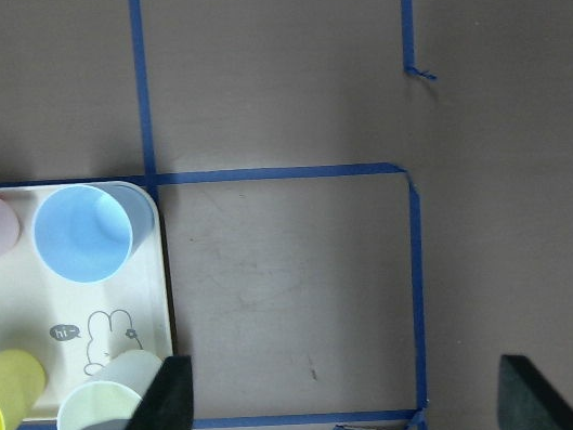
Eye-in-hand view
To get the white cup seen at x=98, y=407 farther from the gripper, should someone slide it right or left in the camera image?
left
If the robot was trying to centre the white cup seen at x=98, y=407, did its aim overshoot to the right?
yes
